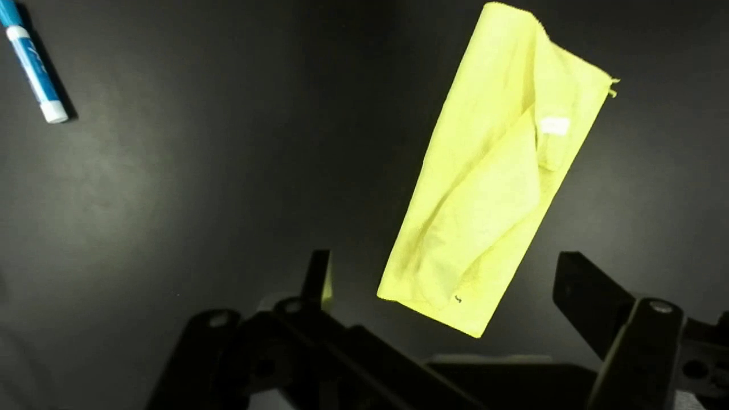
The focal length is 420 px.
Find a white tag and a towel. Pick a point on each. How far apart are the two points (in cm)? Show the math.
White tag: pixel (555, 126), depth ≈ 41.9 cm
Towel: pixel (527, 93), depth ≈ 41.7 cm
Offset in the image plane ≈ 4.4 cm
Depth offset = 41.9 − 41.7 = 0.2 cm
Total distance = √(offset in the image plane² + depth offset²) = √(4.4² + 0.2²) = 4.4 cm
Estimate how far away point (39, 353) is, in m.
0.502
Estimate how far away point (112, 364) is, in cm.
50.5
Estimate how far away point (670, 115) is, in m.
0.437
